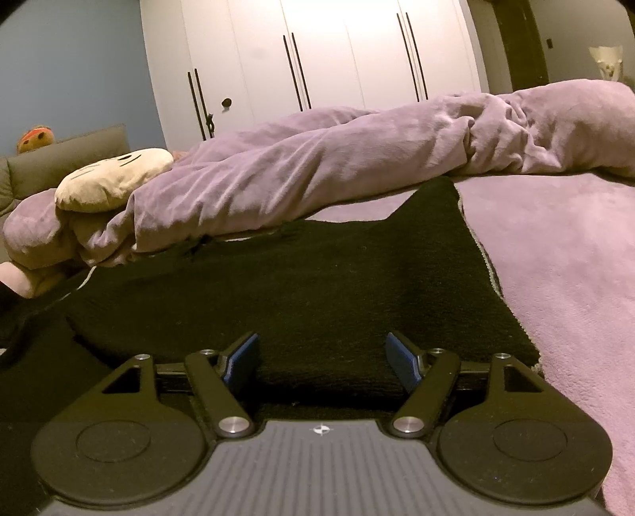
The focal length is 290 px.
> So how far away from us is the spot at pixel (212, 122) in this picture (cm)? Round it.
196
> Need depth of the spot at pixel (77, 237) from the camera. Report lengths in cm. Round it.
51
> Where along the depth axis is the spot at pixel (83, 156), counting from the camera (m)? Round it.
1.09
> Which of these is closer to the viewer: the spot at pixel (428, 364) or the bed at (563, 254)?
spot at pixel (428, 364)
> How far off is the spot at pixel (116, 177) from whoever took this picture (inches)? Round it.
19
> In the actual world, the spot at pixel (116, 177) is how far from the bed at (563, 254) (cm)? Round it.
71
